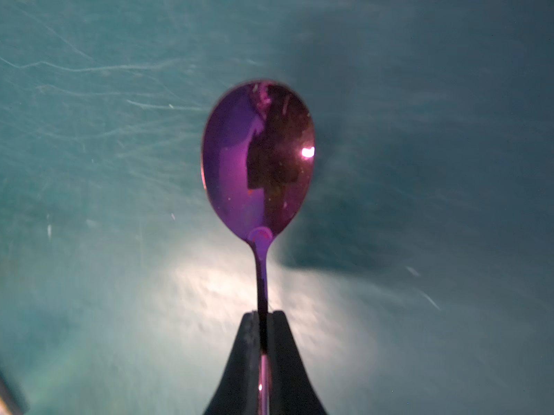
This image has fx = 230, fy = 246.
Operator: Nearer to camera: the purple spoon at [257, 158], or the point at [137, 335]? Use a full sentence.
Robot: Between the purple spoon at [257, 158] and the point at [137, 335], the lens is nearest to the purple spoon at [257, 158].
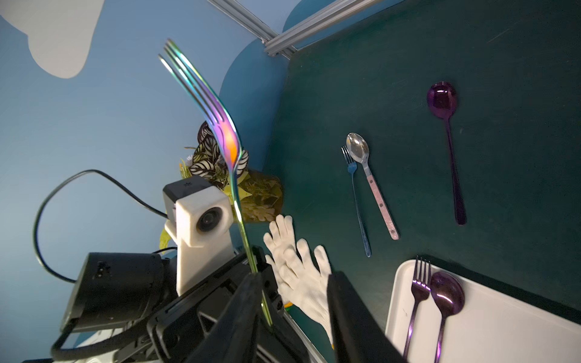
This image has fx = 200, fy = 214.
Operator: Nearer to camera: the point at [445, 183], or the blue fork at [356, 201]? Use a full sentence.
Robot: Between the point at [445, 183] and the blue fork at [356, 201], the lens is nearest to the point at [445, 183].
